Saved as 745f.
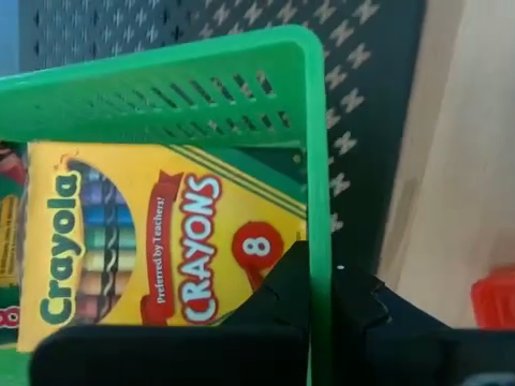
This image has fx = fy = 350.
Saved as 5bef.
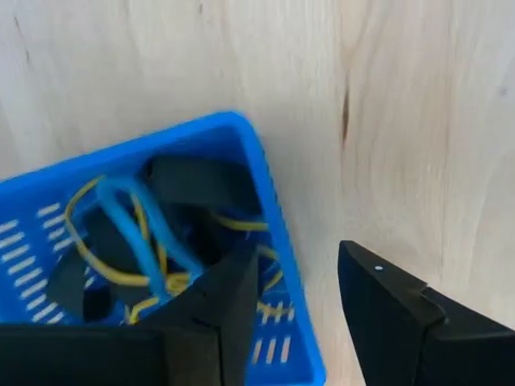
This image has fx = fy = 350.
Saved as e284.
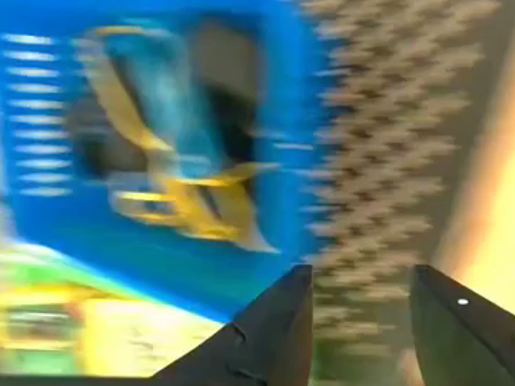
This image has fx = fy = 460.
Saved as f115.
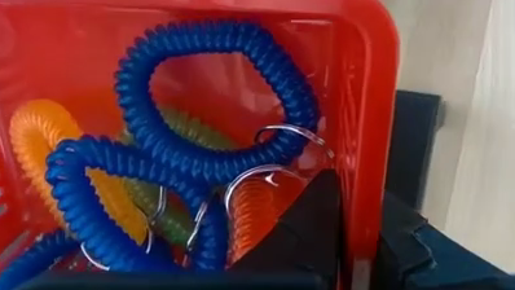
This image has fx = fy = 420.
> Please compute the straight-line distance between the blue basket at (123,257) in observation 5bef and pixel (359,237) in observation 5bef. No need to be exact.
Around 115 mm.
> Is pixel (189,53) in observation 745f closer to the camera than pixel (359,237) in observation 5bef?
Yes.
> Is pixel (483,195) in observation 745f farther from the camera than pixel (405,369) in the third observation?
No.
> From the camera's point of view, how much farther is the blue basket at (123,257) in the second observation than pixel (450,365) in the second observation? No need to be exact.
Around 113 mm.
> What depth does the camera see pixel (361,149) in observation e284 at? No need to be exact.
Around 342 mm.
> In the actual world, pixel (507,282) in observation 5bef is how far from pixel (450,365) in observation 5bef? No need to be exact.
Around 143 mm.
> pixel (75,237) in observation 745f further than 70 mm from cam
Yes.
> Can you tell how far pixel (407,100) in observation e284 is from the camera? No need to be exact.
Around 312 mm.
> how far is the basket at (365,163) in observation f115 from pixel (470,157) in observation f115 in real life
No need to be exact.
Around 226 mm.
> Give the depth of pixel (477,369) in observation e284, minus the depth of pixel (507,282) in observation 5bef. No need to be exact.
-95 mm.
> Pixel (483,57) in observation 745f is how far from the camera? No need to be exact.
Around 230 mm.
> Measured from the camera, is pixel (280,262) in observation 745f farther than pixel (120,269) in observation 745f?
No.
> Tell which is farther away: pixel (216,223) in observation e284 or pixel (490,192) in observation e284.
Pixel (216,223) in observation e284.
